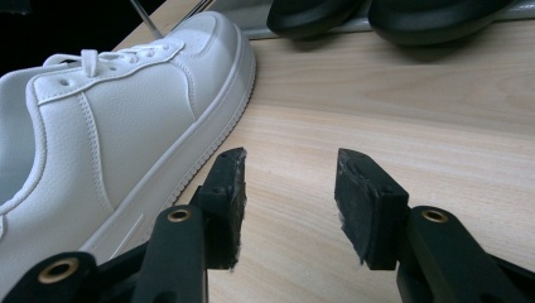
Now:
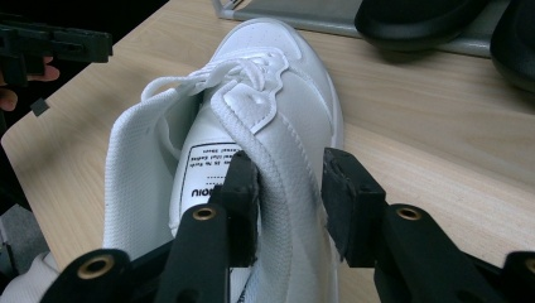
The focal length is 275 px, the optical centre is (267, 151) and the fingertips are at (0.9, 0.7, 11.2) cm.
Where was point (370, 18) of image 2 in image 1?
[275, 14]
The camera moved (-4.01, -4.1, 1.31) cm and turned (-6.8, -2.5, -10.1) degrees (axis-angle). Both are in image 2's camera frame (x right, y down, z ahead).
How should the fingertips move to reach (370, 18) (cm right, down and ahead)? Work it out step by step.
Same point in image 1: (275, 14)
Lens distortion: small
With the camera's turn undone = (275, 14) rotated by (6.8, 2.5, 10.1) degrees = (317, -25)
Parallax in x = 317 − 370 = -53 px
Pixels from centre = 317 − 267 = 50 px
Depth = (focal length × move right − pixels from centre × move ahead) ÷ parallax = (275 × (-4.01) − 50 × 1.31) ÷ (-53) = (-1102.75 − 65.5) ÷ (-53) = -1168.25 ÷ (-53) = 22.0 cm
Right of the camera ≈ 8.4 cm
Down from the camera ≈ -10.8 cm
Offset = (right, down, depth) − fingertips = (8.4, -10.8, 22.0) − (0.9, 0.7, 11.2) = (7.5, -11.5, 10.8) cm
Between the fingers? no
